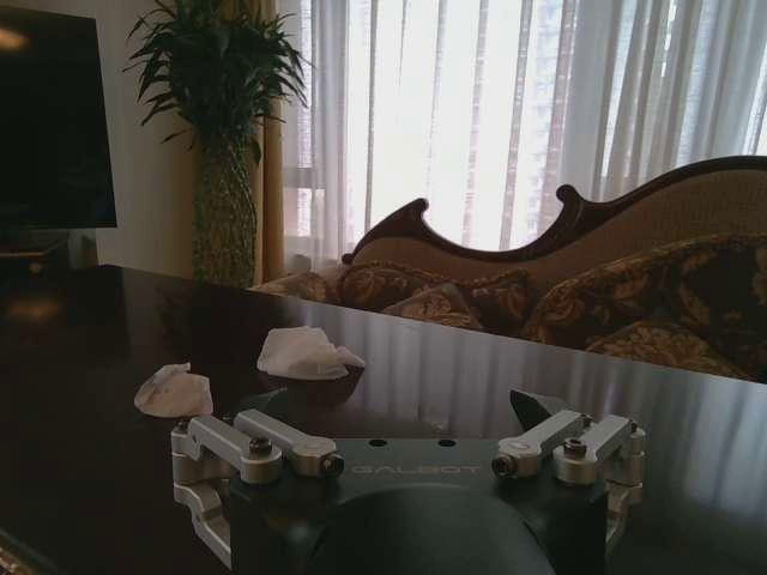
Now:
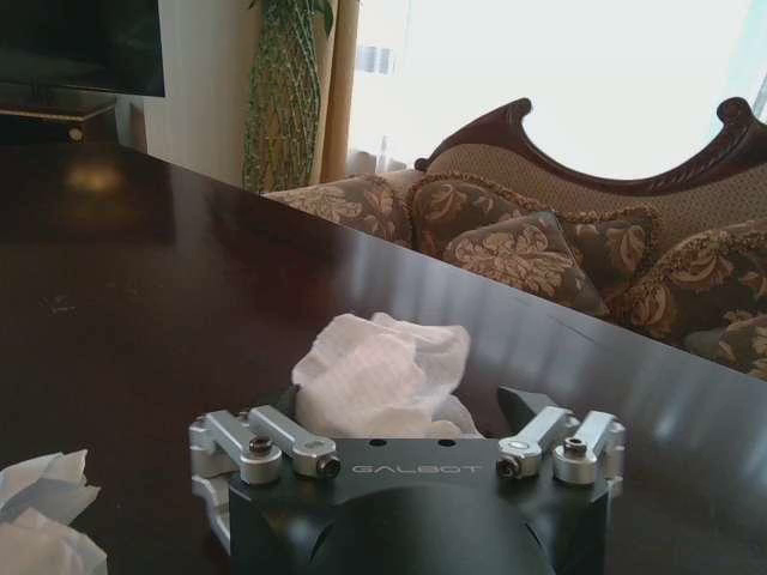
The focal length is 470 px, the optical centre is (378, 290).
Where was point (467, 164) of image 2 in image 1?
[383, 254]
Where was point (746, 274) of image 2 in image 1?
[594, 308]
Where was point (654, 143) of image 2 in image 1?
[531, 221]
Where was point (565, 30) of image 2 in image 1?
[447, 144]
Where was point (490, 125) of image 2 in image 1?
[398, 221]
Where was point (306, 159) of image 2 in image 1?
[248, 266]
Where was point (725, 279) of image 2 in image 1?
[581, 314]
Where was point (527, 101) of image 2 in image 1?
[423, 200]
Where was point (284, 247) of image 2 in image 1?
[247, 306]
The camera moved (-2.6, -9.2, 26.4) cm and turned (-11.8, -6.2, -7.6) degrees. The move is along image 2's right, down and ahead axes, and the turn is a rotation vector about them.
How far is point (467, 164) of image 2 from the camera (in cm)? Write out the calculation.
In image 1: (383, 254)
Lens distortion: small
Corrected for the turn = (383, 254) rotated by (11.8, 6.2, 7.6) degrees = (447, 158)
Parallax in x = 447 - 467 = -20 px
Pixels from centre = 447 - 378 = 69 px
Depth = (focal length * move right - pixels from centre * move ahead) / parallax = (470 * (-2.6) - 69 * 26.4) / (-20) = (-1222 - 1821.6) / (-20) = -3043.6 / (-20) = 152.2 cm
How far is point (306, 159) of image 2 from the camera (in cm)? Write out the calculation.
In image 1: (248, 266)
Lens distortion: small
Corrected for the turn = (248, 266) rotated by (11.8, 6.2, 7.6) degrees = (309, 154)
Parallax in y = 154 - 159 = -5 px, too small to triangulate
Estimated depth: about 198.7 cm
